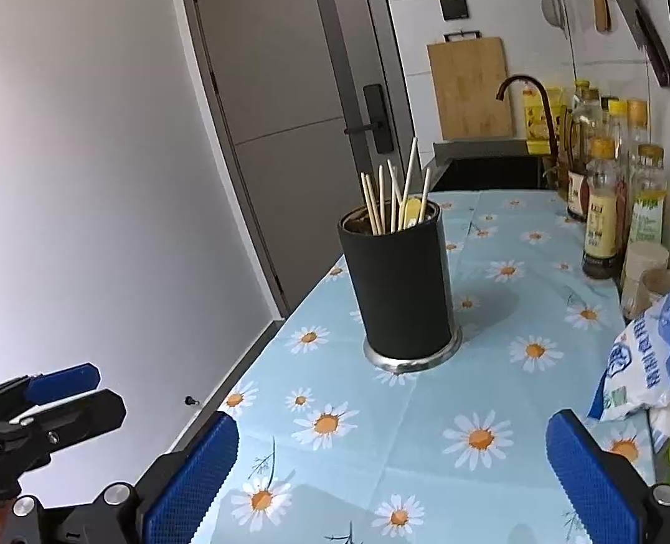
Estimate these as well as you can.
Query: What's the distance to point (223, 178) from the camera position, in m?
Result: 1.827 m
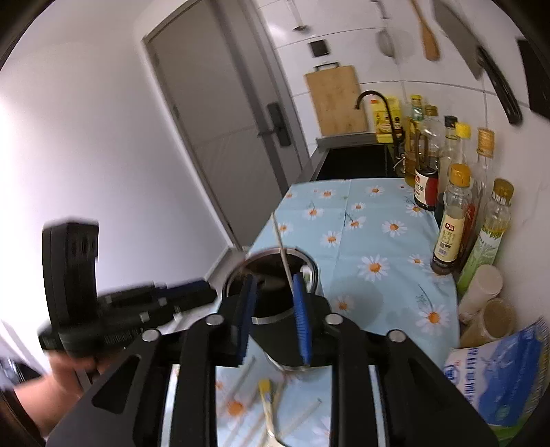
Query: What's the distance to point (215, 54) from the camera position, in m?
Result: 0.936 m
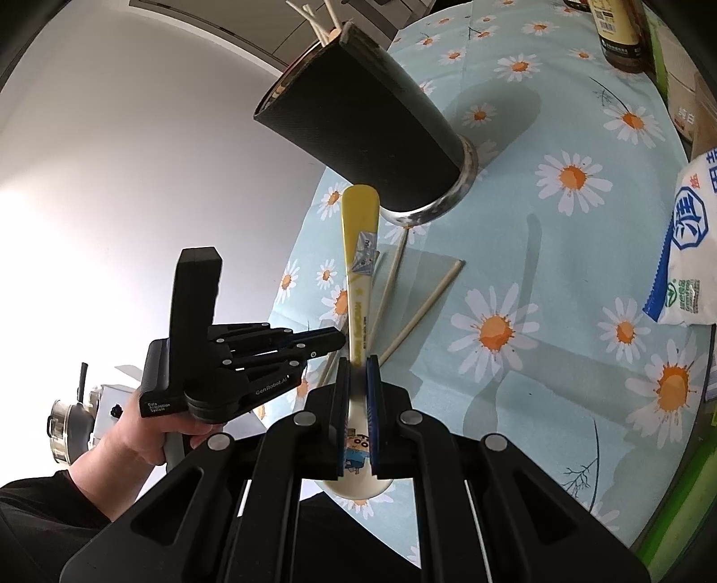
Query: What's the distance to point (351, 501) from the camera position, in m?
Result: 0.197 m
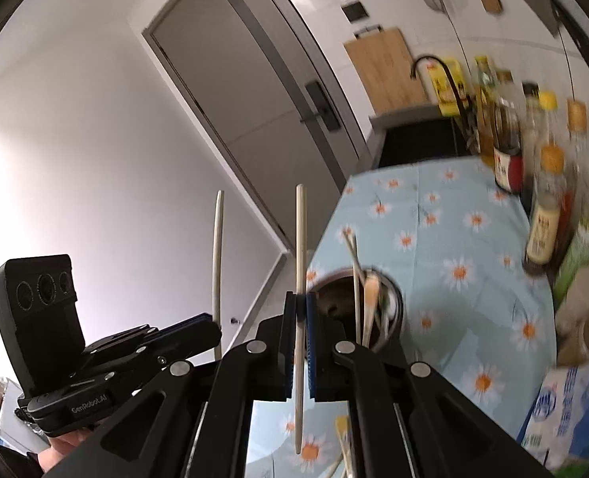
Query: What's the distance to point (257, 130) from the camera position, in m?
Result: 1.337 m
